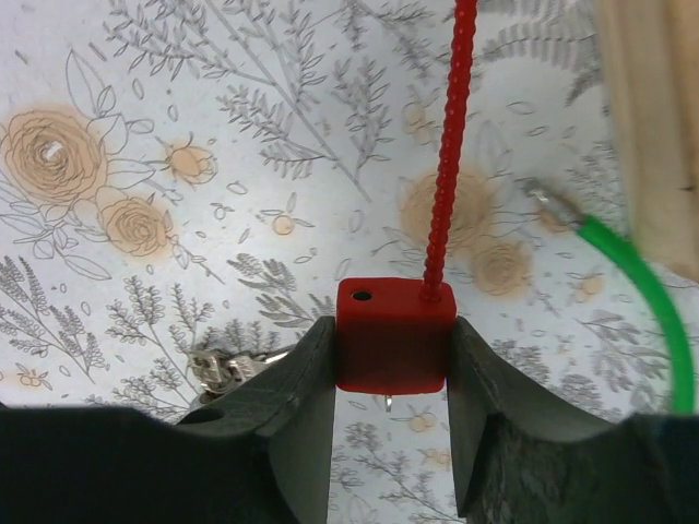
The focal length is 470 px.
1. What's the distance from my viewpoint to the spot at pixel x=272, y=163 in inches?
About 8.4 inches.
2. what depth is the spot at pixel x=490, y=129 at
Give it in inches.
About 8.2 inches.
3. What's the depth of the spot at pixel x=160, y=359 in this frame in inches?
About 9.6 inches.
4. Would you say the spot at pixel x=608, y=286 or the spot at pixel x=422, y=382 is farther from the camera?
The spot at pixel x=608, y=286.
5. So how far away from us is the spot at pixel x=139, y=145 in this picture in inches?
About 8.2 inches.
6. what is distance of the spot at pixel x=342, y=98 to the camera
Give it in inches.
About 8.0 inches.
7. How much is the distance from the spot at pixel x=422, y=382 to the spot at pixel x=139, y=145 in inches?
About 6.2 inches.
